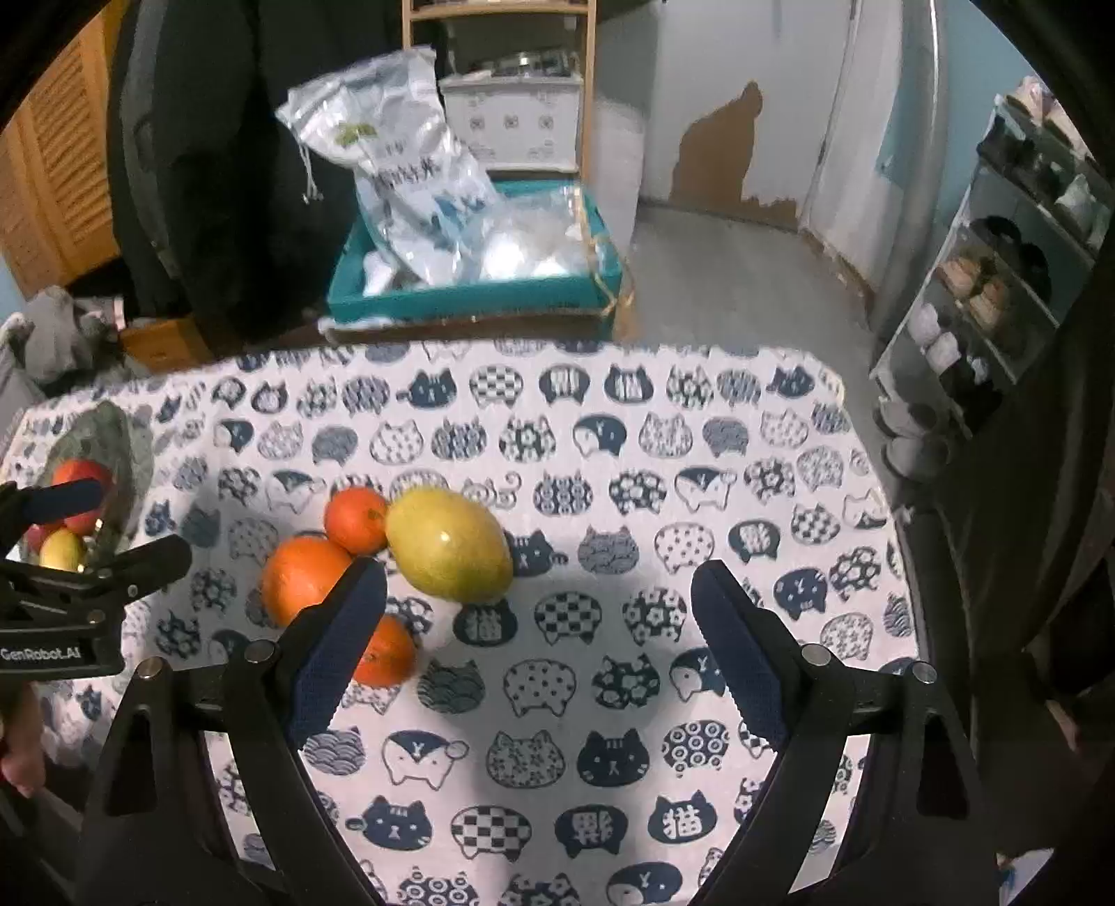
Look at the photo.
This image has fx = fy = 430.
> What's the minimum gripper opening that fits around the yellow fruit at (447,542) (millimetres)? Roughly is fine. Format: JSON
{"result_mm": 71}
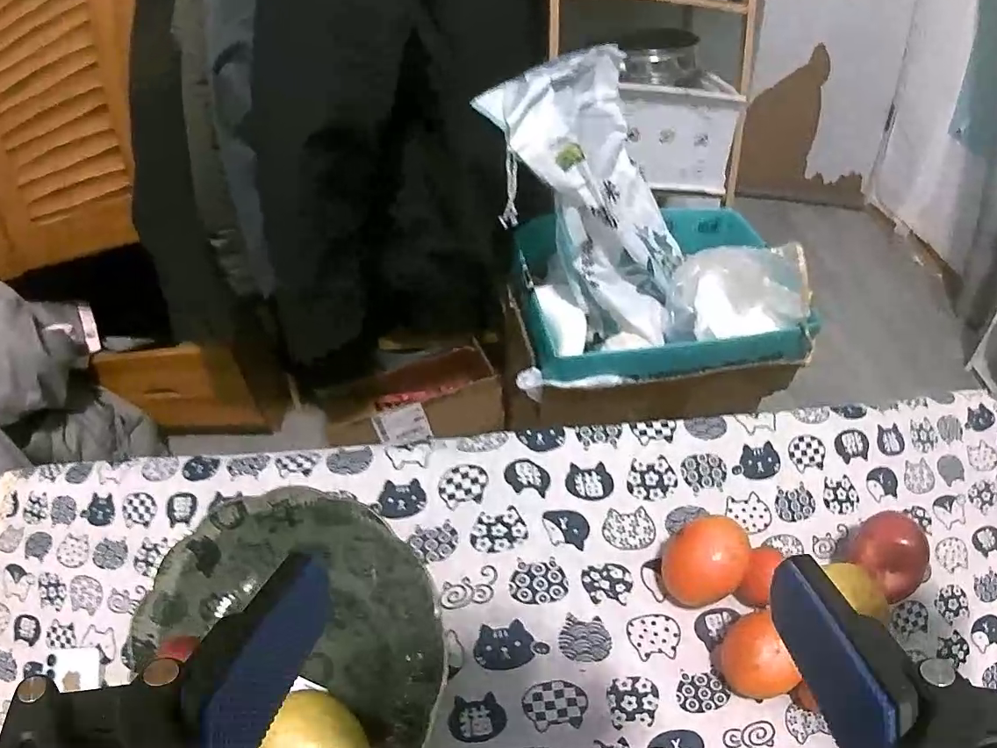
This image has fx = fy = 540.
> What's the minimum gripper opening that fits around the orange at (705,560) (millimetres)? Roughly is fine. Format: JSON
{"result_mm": 66}
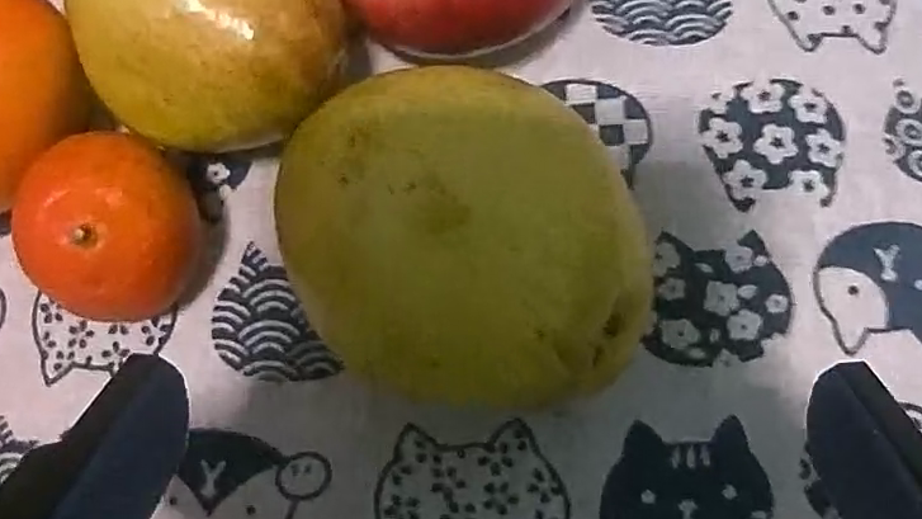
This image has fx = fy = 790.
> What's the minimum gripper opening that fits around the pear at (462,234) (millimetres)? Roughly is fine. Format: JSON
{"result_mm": 65}
